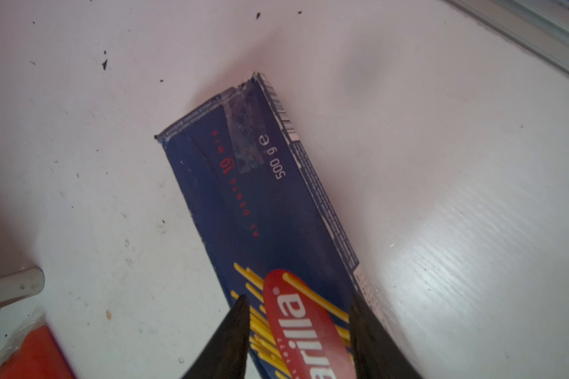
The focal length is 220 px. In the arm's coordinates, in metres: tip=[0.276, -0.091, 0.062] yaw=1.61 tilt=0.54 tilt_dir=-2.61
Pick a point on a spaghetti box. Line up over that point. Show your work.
Spaghetti box: pixel (280, 252)
Where the gripper would land: (299, 292)
Offset right in the image ≈ -0.009 m
Offset up in the image ≈ 0.017 m
Image right, in the arm's axes = (cos(yaw), sin(yaw)) = (cos(1.61), sin(1.61)) = (-0.039, 0.999)
Image up, in the arm's axes = (-sin(yaw), cos(yaw)) = (-0.999, -0.039)
Move = offset right × image right + offset up × image up = -0.009 × (-0.039, 0.999) + 0.017 × (-0.999, -0.039) = (-0.017, -0.010) m
Goal = tip + move = (0.276, -0.091) + (-0.017, -0.010) = (0.259, -0.101) m
Length of the move = √((-0.017)² + (-0.010)²) = 0.01972 m
Lined up already (within 0.02 m)? 0.01972 < 0.02, so yes
